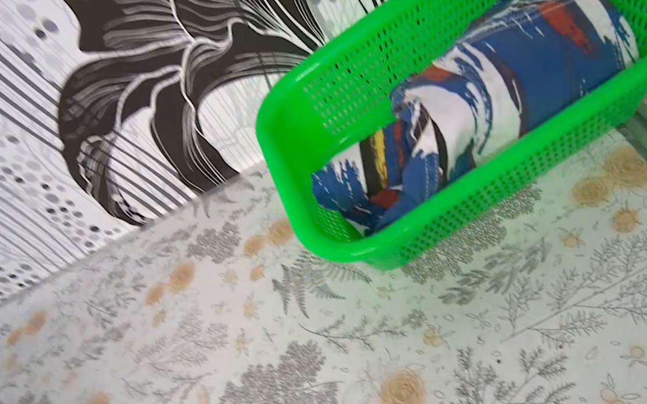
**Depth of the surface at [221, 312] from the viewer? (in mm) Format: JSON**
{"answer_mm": 459}

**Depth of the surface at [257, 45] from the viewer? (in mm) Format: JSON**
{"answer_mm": 514}

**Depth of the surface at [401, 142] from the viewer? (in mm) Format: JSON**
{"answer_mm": 386}

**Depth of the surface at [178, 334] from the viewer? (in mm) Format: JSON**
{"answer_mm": 469}

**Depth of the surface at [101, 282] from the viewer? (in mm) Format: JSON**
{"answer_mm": 594}

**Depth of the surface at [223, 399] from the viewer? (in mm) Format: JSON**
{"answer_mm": 391}

